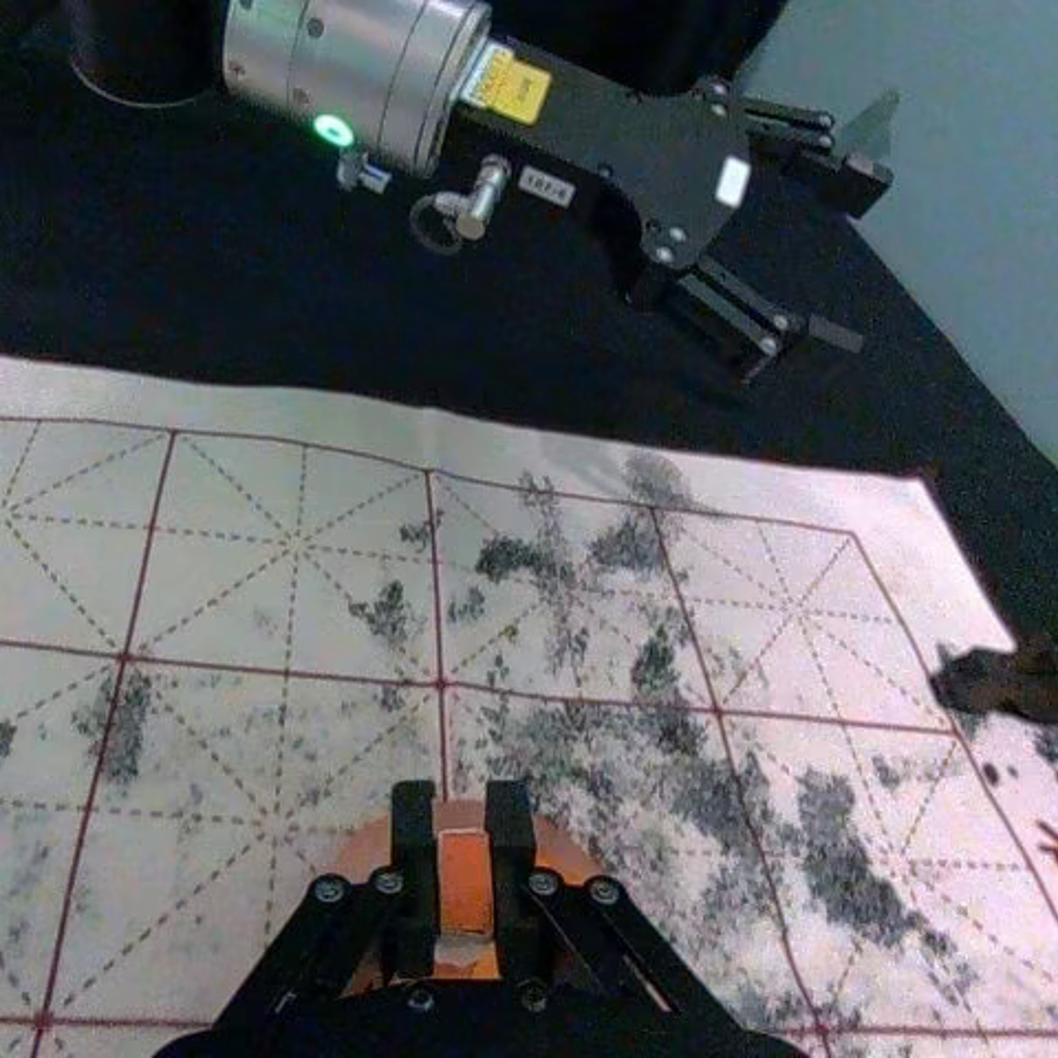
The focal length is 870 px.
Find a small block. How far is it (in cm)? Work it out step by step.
Pixel: (466, 880)
Edges: (465, 827), (465, 933)
Apparent size = 933 - 827 = 106 px
Real size: about 1.7 cm
Depth = focal length * real size / apparent size = 870 * 1.7 / 106 = 14.0 cm
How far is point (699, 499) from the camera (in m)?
0.38
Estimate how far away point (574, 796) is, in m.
0.27
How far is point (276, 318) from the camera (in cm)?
39.5
